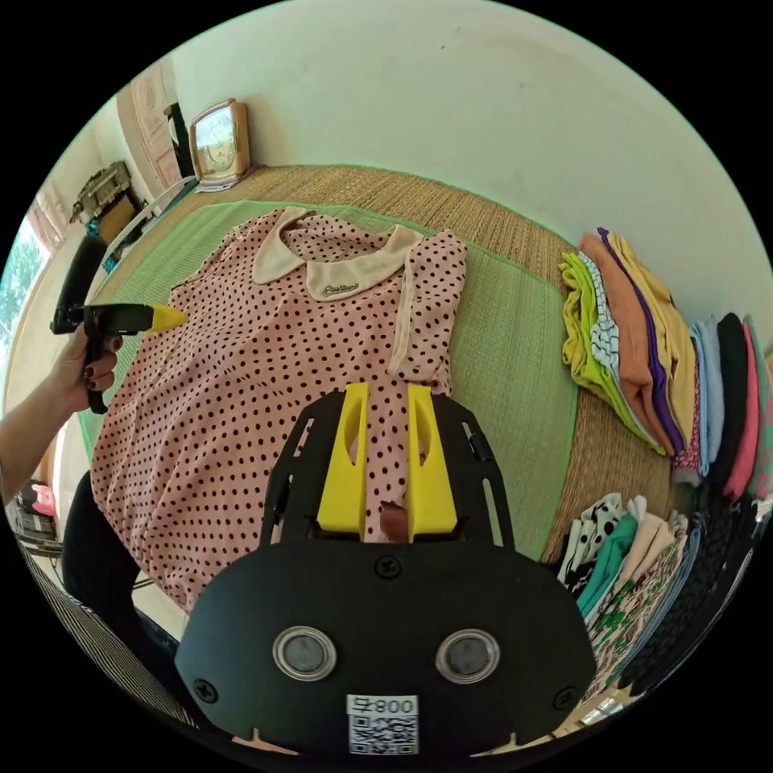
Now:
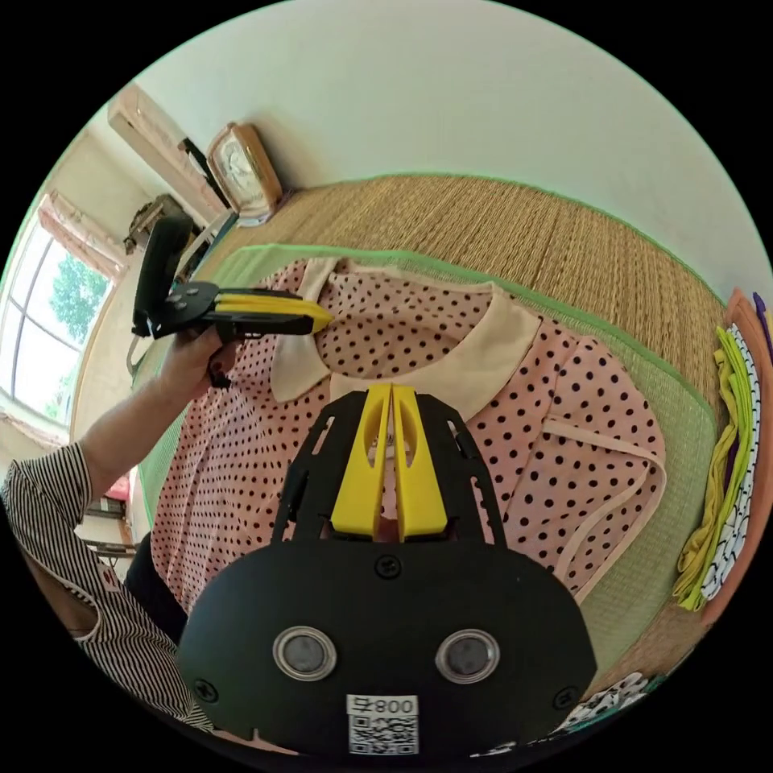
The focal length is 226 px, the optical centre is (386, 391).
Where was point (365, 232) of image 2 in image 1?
[323, 196]
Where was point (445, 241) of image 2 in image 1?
[377, 204]
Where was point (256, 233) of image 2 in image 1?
[220, 196]
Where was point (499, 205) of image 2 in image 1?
[413, 189]
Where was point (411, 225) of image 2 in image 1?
[356, 194]
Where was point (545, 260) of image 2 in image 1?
[435, 216]
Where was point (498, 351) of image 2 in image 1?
[404, 248]
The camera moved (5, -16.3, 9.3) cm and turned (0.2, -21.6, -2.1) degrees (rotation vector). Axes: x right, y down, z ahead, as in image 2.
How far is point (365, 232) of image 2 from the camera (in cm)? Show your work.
Match in image 1: (323, 196)
Lens distortion: too large to triangulate
Estimated depth ≈ 25.3 cm
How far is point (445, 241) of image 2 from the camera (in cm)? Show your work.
Match in image 1: (377, 204)
Lens distortion: too large to triangulate
Estimated depth ≈ 20.2 cm
